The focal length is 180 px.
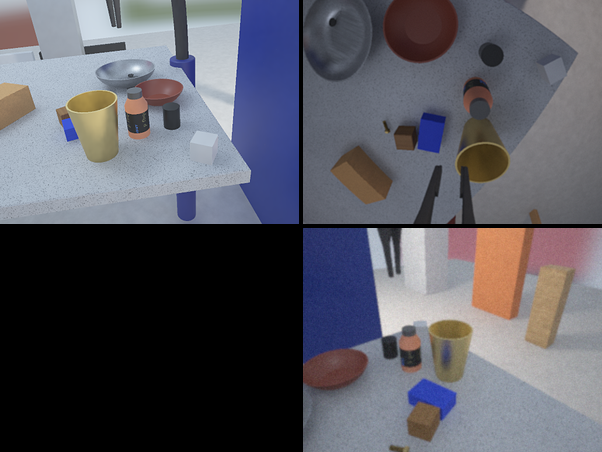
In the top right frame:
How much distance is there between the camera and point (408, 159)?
0.435 m

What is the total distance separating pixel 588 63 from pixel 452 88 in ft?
3.937

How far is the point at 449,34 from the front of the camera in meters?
0.287

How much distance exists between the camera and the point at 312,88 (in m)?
0.368

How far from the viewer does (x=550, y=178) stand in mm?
1472

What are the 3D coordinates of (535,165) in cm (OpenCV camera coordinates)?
(70.3, 46.1, 139.9)

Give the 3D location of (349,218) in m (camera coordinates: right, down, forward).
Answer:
(-0.455, 0.474, 0.623)

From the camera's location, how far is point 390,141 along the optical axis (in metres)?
0.414

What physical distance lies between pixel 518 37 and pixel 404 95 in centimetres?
25.0

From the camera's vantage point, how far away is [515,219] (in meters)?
1.783

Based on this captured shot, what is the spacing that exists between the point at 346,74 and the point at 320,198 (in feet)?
2.088

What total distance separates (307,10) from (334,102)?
9.37 inches

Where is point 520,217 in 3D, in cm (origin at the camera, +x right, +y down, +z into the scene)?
(76.8, 122.9, 176.1)

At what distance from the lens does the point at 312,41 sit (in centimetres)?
29.1

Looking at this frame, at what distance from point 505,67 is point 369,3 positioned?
293 mm

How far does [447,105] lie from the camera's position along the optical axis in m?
0.366

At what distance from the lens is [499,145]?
0.267m
